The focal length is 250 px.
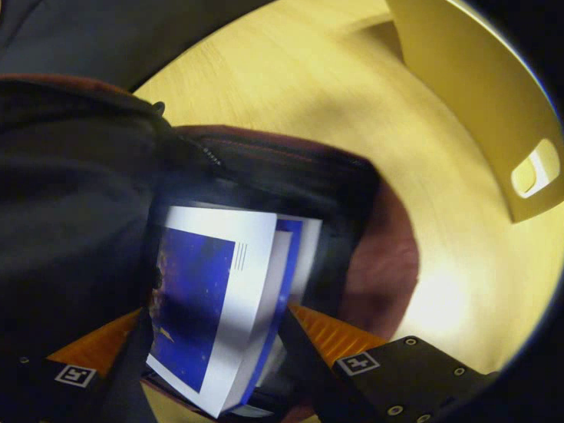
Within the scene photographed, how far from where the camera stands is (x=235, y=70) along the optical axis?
300mm

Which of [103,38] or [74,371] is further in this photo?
[103,38]

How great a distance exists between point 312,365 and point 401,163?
0.191 meters

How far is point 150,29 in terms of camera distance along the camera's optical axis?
27.4 cm

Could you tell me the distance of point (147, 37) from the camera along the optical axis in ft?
0.937

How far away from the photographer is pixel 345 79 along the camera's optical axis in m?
0.234

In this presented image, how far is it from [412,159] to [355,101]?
8.7 centimetres

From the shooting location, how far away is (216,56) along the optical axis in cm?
32.6

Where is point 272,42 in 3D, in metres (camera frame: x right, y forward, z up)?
(0.010, 0.283, 0.275)

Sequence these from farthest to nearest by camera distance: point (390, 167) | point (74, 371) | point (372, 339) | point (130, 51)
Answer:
point (130, 51), point (390, 167), point (372, 339), point (74, 371)

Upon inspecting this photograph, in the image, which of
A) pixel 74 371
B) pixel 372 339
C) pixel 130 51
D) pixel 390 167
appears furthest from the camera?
pixel 130 51

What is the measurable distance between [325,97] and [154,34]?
1.126ft

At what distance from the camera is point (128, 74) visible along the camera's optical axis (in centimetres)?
34.7

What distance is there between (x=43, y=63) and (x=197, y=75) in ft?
1.034

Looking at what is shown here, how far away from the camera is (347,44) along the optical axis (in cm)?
23.7

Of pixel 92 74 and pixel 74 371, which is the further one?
pixel 92 74

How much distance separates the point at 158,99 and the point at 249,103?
8.37 inches

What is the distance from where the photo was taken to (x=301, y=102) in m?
0.250

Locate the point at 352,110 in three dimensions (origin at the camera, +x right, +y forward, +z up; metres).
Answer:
(0.079, 0.227, 0.113)

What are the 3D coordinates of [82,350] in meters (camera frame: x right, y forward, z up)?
(-0.078, 0.063, -0.071)

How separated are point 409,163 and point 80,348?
0.269m

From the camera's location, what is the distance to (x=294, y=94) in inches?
10.06
